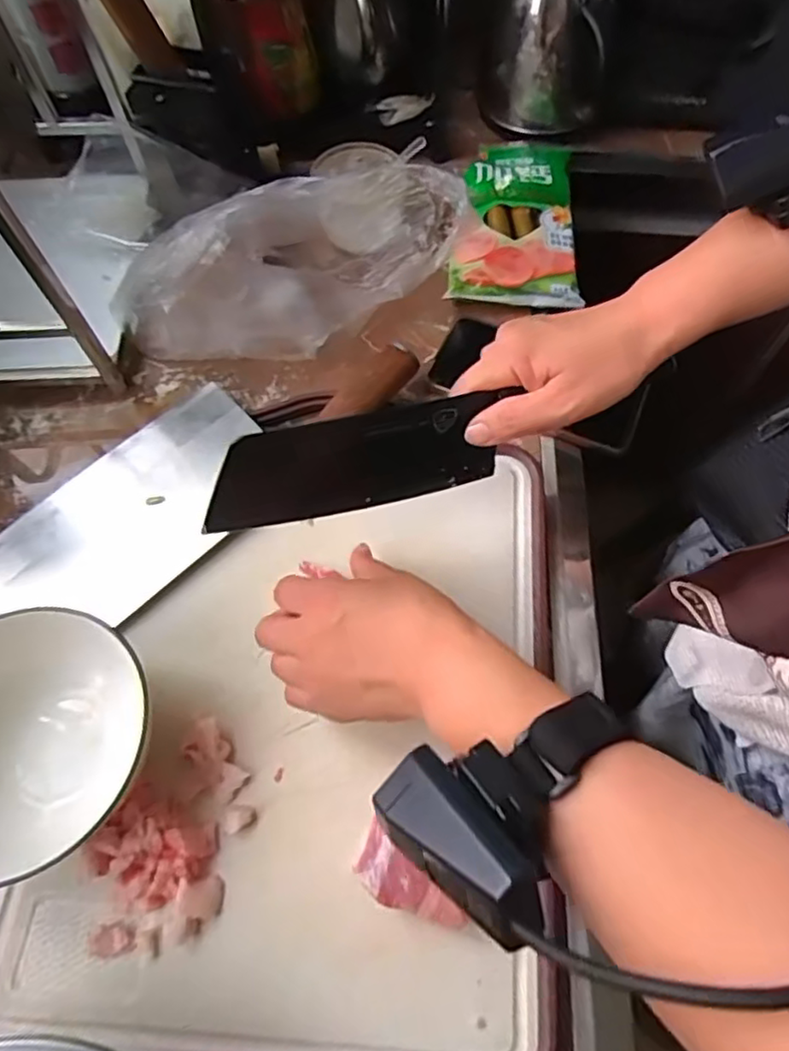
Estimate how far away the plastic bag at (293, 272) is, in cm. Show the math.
Edge pixels: (116, 292), (457, 234)
True size ~ 26.3 cm
Size in the image = sqrt((457 - 116)**2 + (292 - 234)**2) = 346 px
Focal length ~ 650 px
Distance = focal length * true size / size in the image = 650 * 26.3 / 346 = 49.4 cm
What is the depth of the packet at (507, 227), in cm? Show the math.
Edge pixels: (517, 144), (517, 307)
True size ~ 14.7 cm
Size in the image = 307 - 144 = 163 px
Distance = focal length * true size / size in the image = 650 * 14.7 / 163 = 58.6 cm
